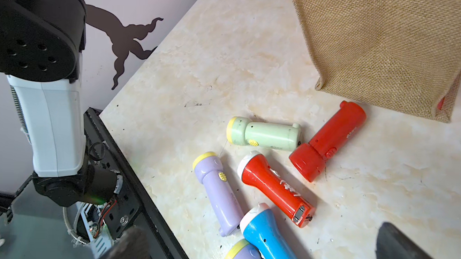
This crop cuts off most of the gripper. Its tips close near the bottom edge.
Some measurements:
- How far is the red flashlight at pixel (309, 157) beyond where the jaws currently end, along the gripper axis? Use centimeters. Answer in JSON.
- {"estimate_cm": 19.4}
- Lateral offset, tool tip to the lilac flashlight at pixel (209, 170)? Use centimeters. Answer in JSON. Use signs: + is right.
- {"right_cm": -8.7}
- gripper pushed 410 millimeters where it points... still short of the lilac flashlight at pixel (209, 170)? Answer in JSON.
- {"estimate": false}
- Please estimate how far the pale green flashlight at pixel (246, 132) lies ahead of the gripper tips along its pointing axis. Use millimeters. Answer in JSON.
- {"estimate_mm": 260}
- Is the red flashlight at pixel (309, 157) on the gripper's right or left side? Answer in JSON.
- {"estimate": "right"}
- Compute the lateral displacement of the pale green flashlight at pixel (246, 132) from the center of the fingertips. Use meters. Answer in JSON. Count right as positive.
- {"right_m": -0.028}
